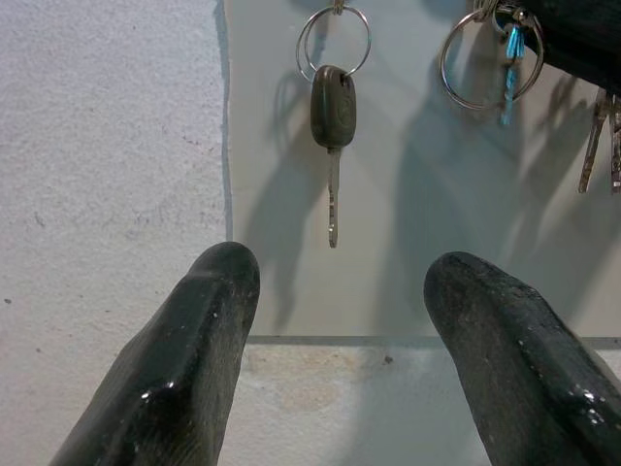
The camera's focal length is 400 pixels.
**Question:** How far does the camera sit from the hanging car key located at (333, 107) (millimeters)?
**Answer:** ~158 millimeters

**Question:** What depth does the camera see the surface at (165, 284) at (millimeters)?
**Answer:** ~216 millimeters

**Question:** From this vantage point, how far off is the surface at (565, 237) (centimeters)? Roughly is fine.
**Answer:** ~21 centimeters

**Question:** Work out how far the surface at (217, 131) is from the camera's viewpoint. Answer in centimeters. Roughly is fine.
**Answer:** ~19 centimeters

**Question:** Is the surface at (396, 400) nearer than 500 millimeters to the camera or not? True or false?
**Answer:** true

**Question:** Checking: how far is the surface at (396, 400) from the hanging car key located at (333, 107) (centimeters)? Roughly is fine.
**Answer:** ~18 centimeters

